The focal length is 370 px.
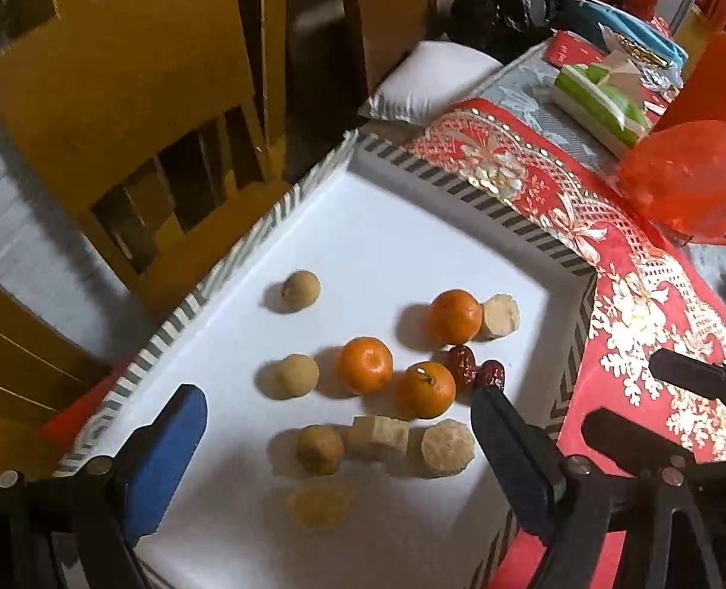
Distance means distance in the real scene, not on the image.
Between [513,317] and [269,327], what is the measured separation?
0.536 feet

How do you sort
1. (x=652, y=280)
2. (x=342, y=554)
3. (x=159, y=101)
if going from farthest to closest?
(x=159, y=101), (x=652, y=280), (x=342, y=554)

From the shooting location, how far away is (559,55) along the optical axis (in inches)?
22.14

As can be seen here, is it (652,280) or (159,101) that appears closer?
(652,280)

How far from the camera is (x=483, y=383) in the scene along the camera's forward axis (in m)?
0.212

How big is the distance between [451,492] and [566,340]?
137 millimetres

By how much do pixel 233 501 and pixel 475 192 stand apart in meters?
0.268

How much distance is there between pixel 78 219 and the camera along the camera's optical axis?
0.385 metres

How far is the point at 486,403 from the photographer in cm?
10.2

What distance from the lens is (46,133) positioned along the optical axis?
0.933 ft

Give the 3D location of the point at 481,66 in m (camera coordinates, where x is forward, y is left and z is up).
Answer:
(0.715, -0.292, 0.542)

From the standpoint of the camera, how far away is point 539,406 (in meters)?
0.219

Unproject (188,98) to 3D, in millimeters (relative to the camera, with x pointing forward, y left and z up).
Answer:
(441, 257, 294)

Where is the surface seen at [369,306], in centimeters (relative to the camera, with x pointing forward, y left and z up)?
(24.2, -0.4, -0.8)

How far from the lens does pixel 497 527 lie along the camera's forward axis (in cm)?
18.3

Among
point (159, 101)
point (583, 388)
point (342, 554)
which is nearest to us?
point (342, 554)

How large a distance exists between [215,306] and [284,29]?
2.163 ft

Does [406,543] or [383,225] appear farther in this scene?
[383,225]

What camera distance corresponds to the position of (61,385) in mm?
540

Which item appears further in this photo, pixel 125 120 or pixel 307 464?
pixel 125 120

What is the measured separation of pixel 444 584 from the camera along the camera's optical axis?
0.163 m

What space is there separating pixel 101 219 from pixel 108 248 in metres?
0.083

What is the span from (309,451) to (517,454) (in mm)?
120
